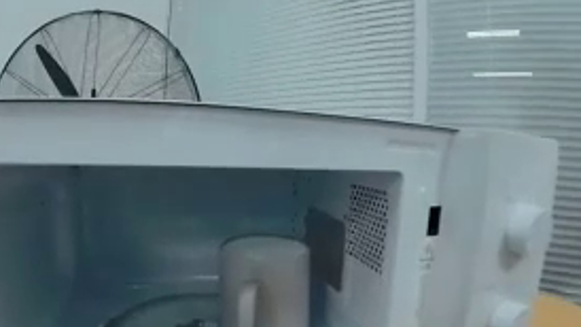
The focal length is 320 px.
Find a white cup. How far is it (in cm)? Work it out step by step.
Location: (263, 270)
Edge pixels: (221, 295), (308, 295)
Apparent size = 308 - 221 = 87 px
Actual size ≈ 7.3 cm
Depth = focal length * actual size / apparent size = 320 * 7.3 / 87 = 26.9 cm
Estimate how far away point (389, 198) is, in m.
0.228
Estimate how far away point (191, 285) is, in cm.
39.3
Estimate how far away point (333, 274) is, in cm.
31.1
